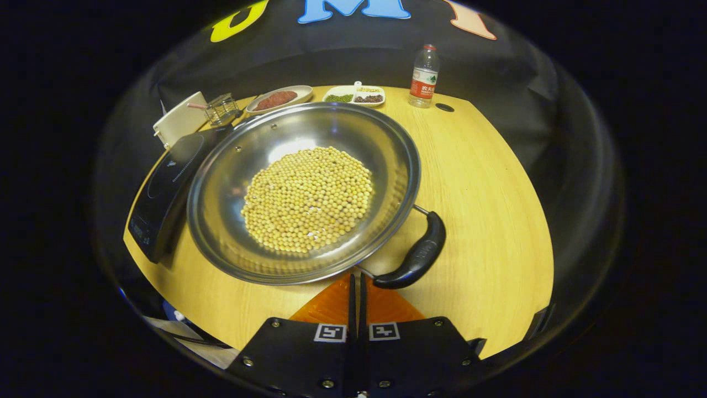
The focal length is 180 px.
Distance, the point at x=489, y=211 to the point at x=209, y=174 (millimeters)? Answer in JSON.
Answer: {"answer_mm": 389}
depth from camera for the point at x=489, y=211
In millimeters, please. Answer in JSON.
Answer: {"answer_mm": 193}
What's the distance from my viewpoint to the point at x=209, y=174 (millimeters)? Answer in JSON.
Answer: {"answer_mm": 184}
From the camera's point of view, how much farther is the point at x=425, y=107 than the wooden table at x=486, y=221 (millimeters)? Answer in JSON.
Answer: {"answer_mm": 181}
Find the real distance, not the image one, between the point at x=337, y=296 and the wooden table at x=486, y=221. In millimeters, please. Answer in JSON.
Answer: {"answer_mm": 205}
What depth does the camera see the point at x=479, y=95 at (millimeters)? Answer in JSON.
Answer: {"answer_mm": 394}
